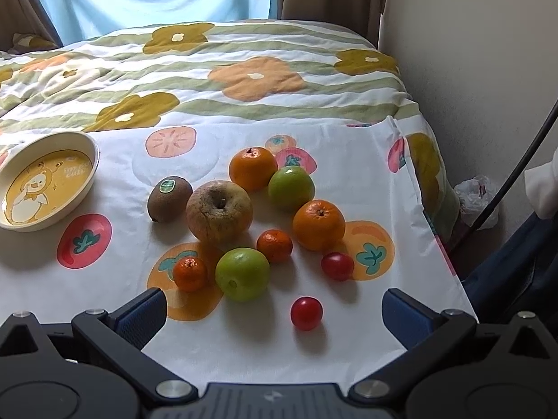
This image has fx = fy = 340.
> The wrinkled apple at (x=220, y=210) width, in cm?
7.3 centimeters
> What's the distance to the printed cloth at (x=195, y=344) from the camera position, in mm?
310 millimeters
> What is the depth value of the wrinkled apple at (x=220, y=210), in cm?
35.1 centimeters
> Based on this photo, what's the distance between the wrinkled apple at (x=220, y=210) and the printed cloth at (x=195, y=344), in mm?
140 millimeters
